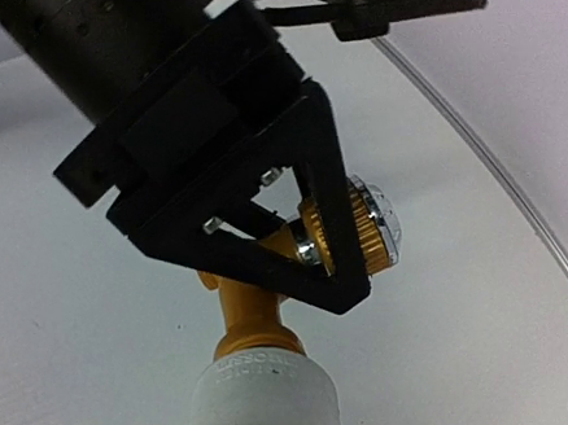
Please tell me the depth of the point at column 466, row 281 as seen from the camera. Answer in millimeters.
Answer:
Approximately 395 millimetres
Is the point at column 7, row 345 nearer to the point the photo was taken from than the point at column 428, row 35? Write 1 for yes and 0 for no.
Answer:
1
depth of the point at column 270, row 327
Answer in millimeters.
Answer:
Approximately 128 millimetres
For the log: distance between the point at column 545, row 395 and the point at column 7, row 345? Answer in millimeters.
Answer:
Approximately 468 millimetres
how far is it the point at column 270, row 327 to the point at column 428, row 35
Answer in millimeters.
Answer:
Approximately 551 millimetres
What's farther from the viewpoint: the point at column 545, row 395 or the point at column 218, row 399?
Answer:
The point at column 545, row 395
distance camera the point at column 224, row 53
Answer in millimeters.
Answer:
Approximately 99 millimetres
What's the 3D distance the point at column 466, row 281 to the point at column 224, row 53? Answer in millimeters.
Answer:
Approximately 363 millimetres
